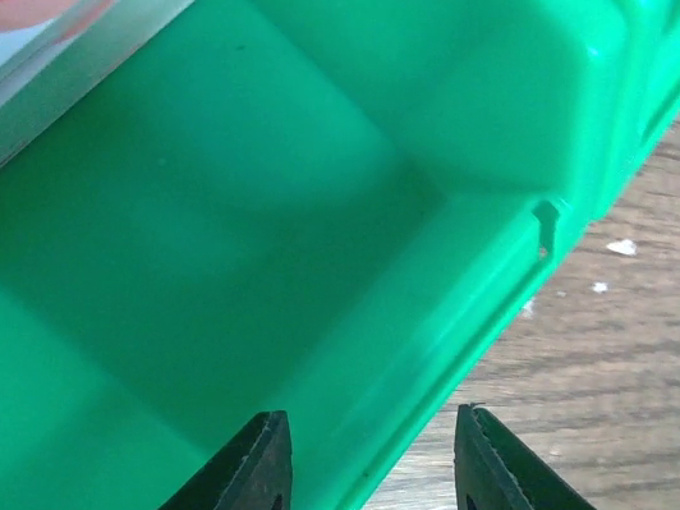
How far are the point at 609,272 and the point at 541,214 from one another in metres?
0.07

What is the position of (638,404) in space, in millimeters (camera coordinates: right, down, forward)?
(101, 51, 162)

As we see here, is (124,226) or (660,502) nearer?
(124,226)

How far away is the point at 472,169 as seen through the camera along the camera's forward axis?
131mm

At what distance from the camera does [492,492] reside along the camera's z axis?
6.9 cm

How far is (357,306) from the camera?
0.468ft

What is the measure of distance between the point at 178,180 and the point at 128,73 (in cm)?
3.3

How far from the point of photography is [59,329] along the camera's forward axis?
0.14m

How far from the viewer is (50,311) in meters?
0.14

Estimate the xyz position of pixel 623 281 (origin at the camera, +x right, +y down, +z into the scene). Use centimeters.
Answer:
(9.6, 0.9, 16.3)

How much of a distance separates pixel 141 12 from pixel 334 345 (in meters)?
0.10

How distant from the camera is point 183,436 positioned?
13.6 centimetres

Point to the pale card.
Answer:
(33,49)

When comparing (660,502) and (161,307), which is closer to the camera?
(161,307)

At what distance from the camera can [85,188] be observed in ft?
0.46

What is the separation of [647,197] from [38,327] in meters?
0.19

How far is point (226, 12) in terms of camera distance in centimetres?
14.6
